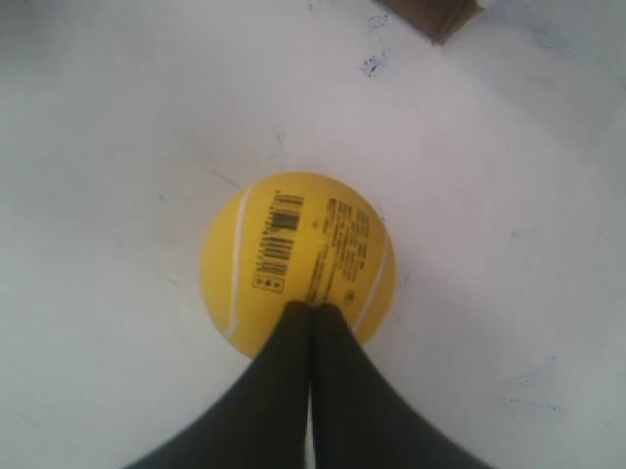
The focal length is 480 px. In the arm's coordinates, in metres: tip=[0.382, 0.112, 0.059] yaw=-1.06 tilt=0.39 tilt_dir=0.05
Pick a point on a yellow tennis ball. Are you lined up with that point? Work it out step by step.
Yellow tennis ball: at (296, 236)
Spot straight below the gripper: (282, 302)
Offset right in the picture ≈ -0.002 m
Offset up in the picture ≈ 0.027 m
Picture right, in the arm's axes = (cos(yaw), sin(yaw)) = (cos(-1.06), sin(-1.06)) = (0.489, -0.872)
Picture up, in the arm's axes = (-sin(yaw), cos(yaw)) = (0.872, 0.489)
Move = offset right × picture right + offset up × picture up = -0.002 × (0.489, -0.872) + 0.027 × (0.872, 0.489) = (0.023, 0.015) m
New position = tip + move = (0.382, 0.112) + (0.023, 0.015) = (0.405, 0.127) m
Length of the move = √(0.023² + 0.015²) = 0.027 m
Lined up (within 0.02 m)? 0.027 ≥ 0.02, so no
